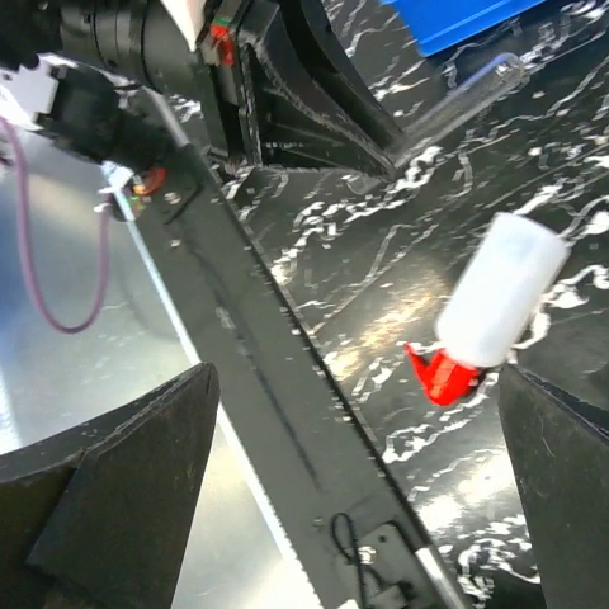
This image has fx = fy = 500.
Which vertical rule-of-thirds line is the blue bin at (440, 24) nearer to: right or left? right
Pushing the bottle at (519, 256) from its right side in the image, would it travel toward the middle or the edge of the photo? the middle
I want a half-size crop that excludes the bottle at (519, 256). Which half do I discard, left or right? right
